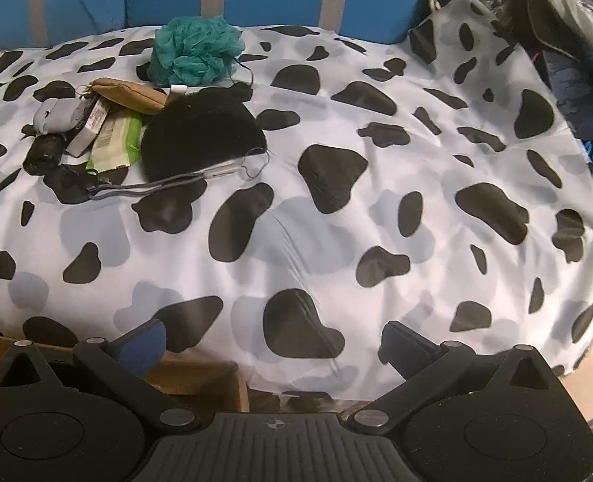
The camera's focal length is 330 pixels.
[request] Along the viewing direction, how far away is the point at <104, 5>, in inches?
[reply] The distance between the lens and the point at <104, 5> is 18 inches.
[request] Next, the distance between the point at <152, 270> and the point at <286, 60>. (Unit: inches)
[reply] As the crow flies, the point at <152, 270> to the point at <286, 60> is 14 inches.
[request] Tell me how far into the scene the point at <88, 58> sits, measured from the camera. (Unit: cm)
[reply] The distance from the camera to the point at <88, 58> is 41 centimeters.
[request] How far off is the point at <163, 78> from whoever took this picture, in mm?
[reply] Measured from the camera, the point at <163, 78> is 382 millimeters away.
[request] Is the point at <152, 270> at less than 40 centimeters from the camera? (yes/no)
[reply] yes
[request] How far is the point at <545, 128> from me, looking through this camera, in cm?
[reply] Seen from the camera, the point at <545, 128> lies at a depth of 34 centimeters.
